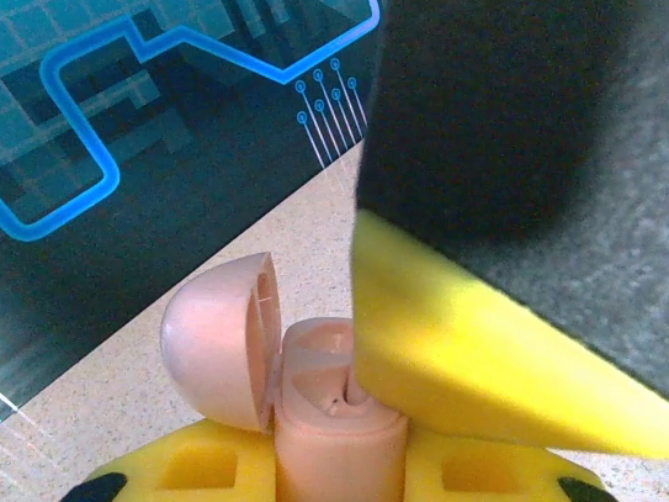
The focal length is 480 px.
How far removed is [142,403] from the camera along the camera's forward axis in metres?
0.462

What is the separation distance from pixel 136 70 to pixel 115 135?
0.251 feet

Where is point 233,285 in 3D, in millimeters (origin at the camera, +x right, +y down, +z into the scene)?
(-15, 5, 74)

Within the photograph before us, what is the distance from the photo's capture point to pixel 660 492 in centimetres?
25.6

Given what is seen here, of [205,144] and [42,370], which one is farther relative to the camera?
[205,144]

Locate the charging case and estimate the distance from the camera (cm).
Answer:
(316, 373), 7.5 cm

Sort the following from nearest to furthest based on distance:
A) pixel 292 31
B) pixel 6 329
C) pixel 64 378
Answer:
pixel 6 329, pixel 64 378, pixel 292 31

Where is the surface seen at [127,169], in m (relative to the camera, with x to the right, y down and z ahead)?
(-0.240, -0.094, 0.554)

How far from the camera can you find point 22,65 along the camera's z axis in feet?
1.536

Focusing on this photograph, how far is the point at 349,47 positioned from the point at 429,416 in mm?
741

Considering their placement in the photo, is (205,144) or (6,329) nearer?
(6,329)

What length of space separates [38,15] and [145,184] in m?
0.197

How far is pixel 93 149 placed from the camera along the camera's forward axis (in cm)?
52.6

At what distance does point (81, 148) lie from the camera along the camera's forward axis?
51.8 cm

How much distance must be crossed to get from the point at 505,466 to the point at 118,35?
58.6 centimetres

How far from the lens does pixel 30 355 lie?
0.526 m

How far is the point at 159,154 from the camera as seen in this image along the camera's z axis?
1.885 ft

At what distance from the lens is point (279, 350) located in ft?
0.275
